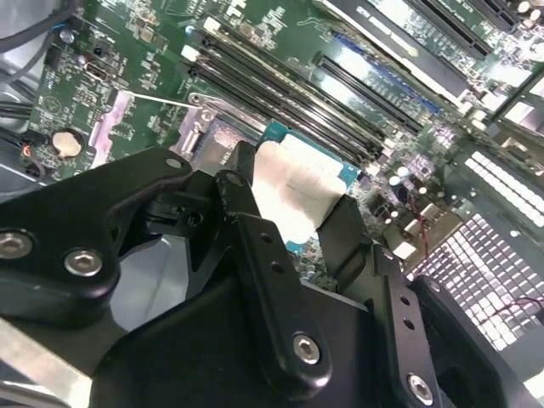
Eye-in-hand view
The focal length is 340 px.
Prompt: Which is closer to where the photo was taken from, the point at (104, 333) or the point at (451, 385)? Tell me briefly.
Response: Going with the point at (104, 333).

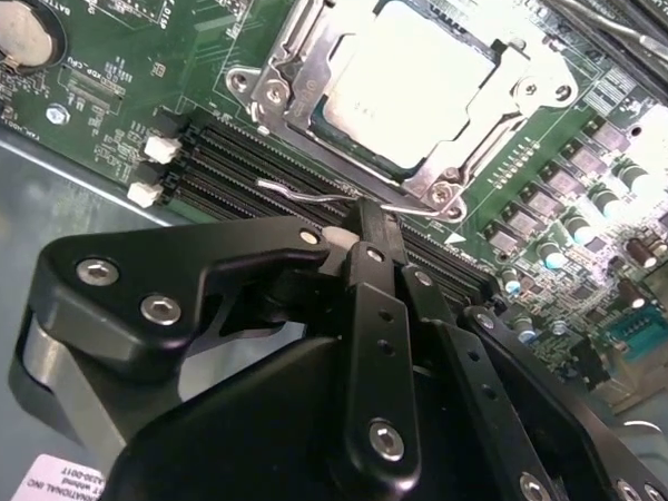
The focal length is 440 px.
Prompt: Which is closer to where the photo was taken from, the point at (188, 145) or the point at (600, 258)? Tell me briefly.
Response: Going with the point at (188, 145).

